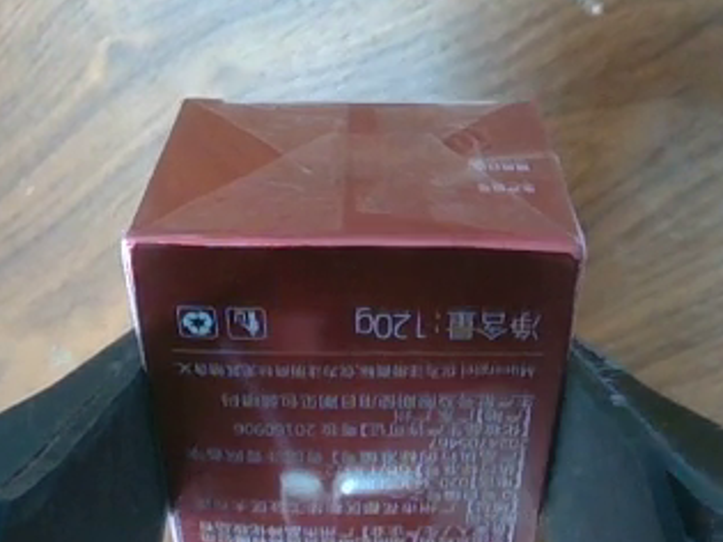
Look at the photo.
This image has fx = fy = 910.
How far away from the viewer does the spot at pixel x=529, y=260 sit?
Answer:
11.1 centimetres or so.
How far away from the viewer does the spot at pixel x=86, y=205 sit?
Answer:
28.7 centimetres or so.
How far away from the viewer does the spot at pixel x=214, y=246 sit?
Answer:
11.1 centimetres or so.
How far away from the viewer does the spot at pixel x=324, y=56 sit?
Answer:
22.7 centimetres or so.
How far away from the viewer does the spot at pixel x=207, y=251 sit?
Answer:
11.1 centimetres or so.
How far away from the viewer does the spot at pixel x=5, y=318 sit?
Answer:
33.3 centimetres or so.
